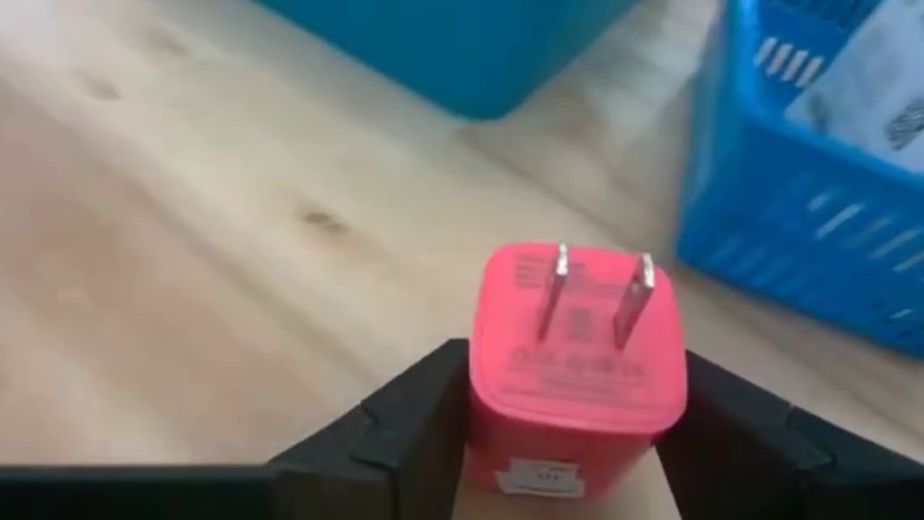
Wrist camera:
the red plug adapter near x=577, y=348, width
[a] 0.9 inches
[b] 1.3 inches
[b] 1.3 inches
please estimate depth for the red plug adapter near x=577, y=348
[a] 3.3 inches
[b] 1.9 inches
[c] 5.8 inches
[a] 3.3 inches
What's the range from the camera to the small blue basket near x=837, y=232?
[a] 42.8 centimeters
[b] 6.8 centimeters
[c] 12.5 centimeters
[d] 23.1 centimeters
[c] 12.5 centimeters
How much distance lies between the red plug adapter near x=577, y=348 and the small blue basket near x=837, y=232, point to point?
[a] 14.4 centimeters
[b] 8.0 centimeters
[b] 8.0 centimeters
